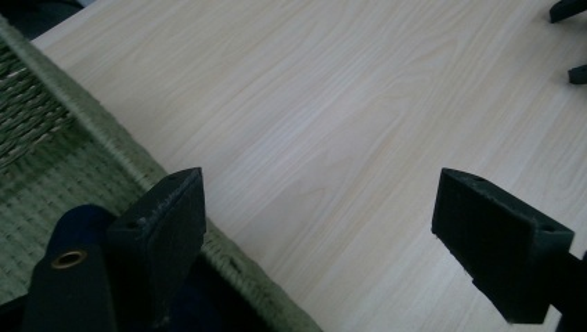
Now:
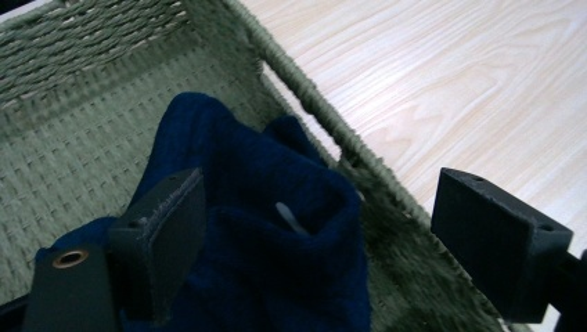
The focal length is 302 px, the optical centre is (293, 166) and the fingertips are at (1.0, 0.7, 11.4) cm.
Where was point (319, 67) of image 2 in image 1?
[228, 128]
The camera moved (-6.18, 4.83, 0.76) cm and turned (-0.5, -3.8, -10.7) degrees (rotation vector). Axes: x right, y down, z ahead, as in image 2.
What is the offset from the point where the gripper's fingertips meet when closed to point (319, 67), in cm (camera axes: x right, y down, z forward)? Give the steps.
In image 1: (228, 128)
Lens distortion: small
Corrected for the turn = (228, 128) rotated by (0.5, 3.8, 10.7) degrees = (257, 116)
Parallax in x = 257 - 319 = -62 px
Pixels from centre = 257 - 293 = -36 px
Depth = (focal length * move right - pixels from centre * move ahead) / parallax = (302 * (-6.18) - (-36) * 0.76) / (-62) = (-1866.36 - (-27.36)) / (-62) = -1839 / (-62) = 29.7 cm
Right of the camera = (x - centre x) * depth / focal length = (319 - 293) * 29.7 / 302 = 2.6 cm
Down from the camera = (y - centre y) * depth / focal length = (67 - 166) * 29.7 / 302 = -9.7 cm
From the fingertips = (right, down, depth) - fingertips = (2.6, -9.7, 29.7) - (1.0, 0.7, 11.4) = (1.6, -10.4, 18.3) cm
Between the fingers? no
